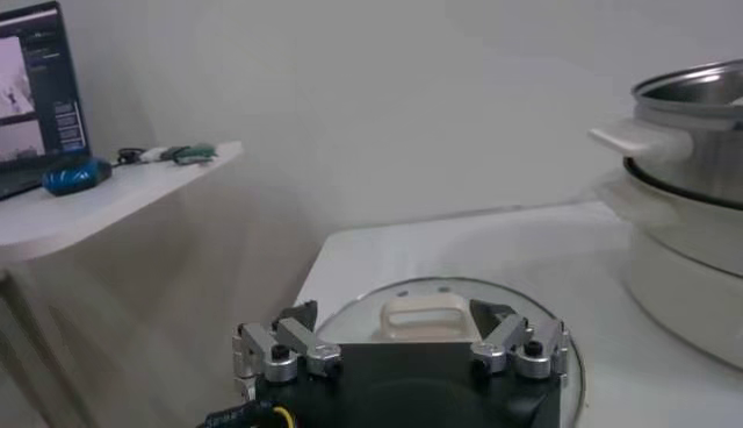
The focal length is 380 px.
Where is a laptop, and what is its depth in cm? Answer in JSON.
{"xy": [42, 123], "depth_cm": 60.5}
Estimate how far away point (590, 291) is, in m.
0.444
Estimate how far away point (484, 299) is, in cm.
45.5
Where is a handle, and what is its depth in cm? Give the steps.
Location: (648, 142)
Opposite edges: (592, 129), (691, 152)
Span in the image = √((691 − 592)² + (152 − 129)²) = 102 px
True span ≈ 8.7 cm
Depth = focal length × true span / span in the image = 380 × 8.7 / 102 = 32.4 cm
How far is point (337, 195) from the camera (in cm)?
72.2
